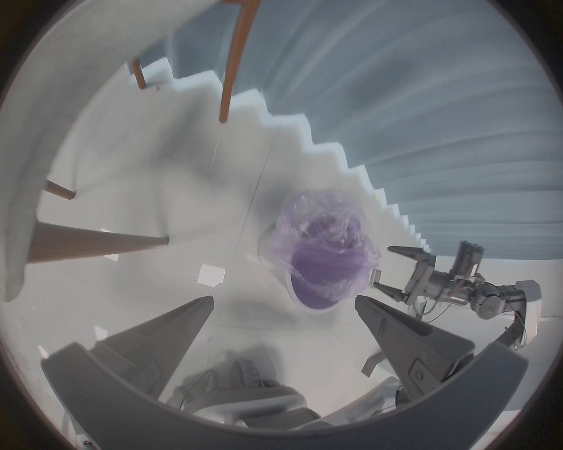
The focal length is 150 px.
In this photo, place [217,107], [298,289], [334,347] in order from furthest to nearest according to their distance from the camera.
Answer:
1. [334,347]
2. [217,107]
3. [298,289]

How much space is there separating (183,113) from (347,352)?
1.384 meters

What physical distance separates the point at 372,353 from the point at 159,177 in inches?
65.95

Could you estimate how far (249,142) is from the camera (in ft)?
1.528

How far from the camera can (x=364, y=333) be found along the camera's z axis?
79.0 centimetres

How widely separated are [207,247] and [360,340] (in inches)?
41.90

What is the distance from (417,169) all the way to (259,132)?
25.68 inches

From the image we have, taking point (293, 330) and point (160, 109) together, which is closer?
point (160, 109)

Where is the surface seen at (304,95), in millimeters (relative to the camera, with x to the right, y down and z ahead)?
(70, -402, 379)

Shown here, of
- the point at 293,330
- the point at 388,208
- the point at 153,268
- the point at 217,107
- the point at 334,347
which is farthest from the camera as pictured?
the point at 388,208

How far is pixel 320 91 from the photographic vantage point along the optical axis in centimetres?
37.5

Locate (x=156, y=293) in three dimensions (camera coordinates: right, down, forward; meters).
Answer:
(-0.359, 0.196, 0.338)

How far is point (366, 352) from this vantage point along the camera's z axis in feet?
2.731

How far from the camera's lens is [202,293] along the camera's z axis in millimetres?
401

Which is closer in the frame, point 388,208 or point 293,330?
point 293,330

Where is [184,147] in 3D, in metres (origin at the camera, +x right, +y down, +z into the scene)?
(-0.290, -0.232, 0.377)

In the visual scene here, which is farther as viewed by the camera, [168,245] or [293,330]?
[293,330]

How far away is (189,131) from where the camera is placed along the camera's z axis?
0.378 metres

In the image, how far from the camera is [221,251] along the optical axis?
433 millimetres

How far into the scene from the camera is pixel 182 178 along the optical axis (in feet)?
1.252

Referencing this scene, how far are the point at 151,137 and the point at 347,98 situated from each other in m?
0.604

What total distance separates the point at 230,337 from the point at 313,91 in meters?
0.832

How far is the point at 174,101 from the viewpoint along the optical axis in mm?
342
